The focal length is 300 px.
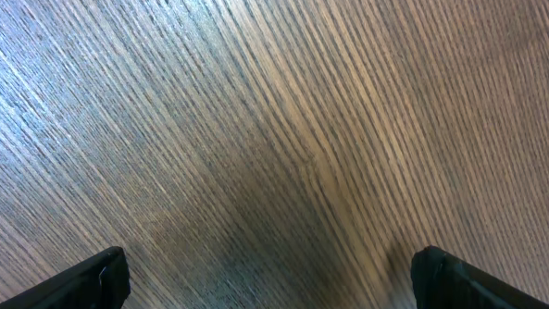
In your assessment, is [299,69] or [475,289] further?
[299,69]

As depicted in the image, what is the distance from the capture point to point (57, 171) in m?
0.101

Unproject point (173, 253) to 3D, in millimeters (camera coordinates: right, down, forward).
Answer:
(-37, 37, 111)

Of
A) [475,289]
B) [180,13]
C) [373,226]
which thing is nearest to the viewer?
[475,289]

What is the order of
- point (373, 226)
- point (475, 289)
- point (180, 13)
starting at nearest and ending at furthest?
point (475, 289)
point (180, 13)
point (373, 226)

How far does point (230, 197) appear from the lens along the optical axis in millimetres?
109

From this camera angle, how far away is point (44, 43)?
0.093 metres

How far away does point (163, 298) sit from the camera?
0.374ft

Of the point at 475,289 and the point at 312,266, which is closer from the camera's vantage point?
the point at 475,289

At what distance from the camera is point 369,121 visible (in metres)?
0.108

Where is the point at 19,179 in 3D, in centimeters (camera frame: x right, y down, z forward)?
(-8.6, 0.9, 10.0)

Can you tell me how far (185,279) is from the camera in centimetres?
11.3

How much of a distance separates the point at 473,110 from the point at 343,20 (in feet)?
0.195

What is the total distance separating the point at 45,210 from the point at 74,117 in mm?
35

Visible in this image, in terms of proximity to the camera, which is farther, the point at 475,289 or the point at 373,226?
the point at 373,226

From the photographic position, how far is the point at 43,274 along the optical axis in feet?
0.353

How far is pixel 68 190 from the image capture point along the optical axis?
0.337 feet

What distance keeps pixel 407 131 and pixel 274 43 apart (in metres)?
0.058

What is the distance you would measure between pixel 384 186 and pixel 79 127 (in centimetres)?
11.0

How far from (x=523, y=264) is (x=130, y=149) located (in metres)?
0.166

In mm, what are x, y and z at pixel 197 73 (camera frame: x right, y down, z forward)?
(-25, -27, 99)

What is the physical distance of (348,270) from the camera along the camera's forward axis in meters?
0.120

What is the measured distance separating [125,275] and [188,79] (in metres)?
0.066
